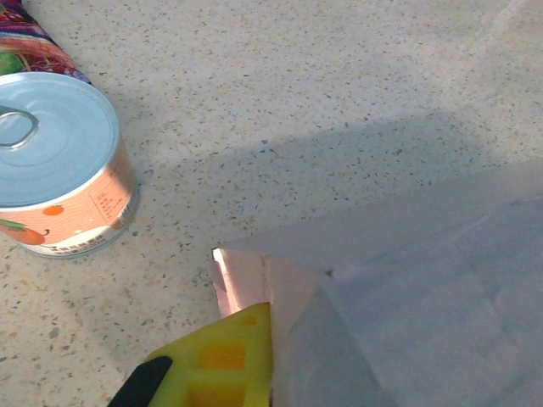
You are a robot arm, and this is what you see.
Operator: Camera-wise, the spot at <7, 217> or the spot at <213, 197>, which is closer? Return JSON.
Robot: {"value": "spot at <7, 217>"}
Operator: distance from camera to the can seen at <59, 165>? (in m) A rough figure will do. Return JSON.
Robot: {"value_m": 0.14}
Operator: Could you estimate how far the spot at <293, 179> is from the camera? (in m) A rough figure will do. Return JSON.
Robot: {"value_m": 0.23}
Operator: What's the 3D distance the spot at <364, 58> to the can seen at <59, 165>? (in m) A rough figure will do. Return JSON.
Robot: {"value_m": 0.28}
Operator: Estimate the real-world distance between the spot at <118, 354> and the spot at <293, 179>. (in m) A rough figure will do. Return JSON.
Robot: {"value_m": 0.15}
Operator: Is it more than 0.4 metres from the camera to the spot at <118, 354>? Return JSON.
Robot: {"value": false}
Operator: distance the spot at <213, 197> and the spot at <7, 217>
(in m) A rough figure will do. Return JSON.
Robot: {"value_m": 0.11}
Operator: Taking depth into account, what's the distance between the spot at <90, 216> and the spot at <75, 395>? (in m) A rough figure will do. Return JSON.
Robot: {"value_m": 0.08}
